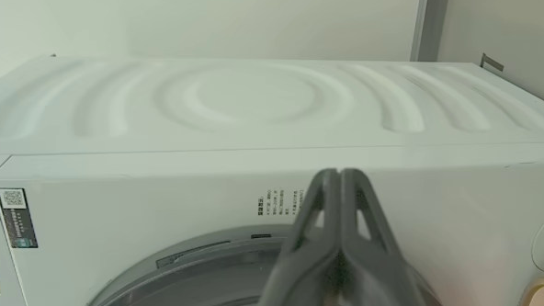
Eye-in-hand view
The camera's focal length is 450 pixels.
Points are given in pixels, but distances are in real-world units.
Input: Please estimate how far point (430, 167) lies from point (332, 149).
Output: Around 0.099 metres, point to point.
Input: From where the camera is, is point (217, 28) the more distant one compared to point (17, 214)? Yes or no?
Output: Yes.
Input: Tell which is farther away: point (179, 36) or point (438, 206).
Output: The farther one is point (179, 36).
